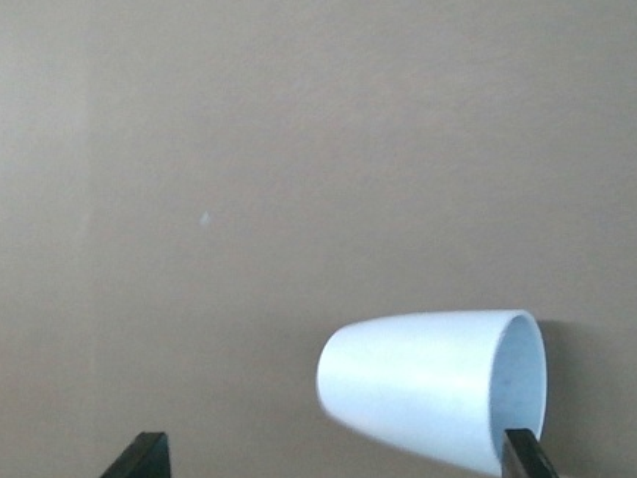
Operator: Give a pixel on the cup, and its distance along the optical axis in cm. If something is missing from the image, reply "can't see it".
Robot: 427,384, 25 centimeters
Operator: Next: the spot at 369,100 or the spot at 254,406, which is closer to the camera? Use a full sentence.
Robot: Of the spot at 369,100 and the spot at 254,406, the one in front from the camera's view is the spot at 369,100.
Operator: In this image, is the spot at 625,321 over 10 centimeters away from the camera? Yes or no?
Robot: Yes
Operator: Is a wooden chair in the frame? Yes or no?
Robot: No
